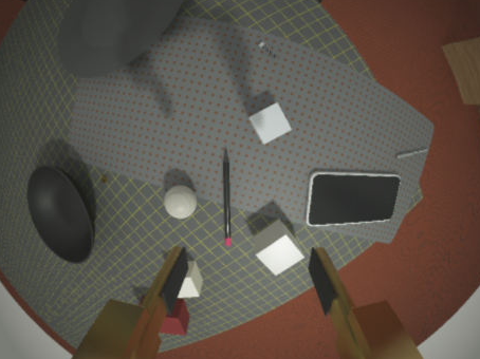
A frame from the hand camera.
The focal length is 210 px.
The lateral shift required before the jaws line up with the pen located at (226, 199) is 0.03 metres left.
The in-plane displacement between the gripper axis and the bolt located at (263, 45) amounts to 0.02 metres right and 0.18 metres up.
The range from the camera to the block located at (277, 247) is 0.23 metres.
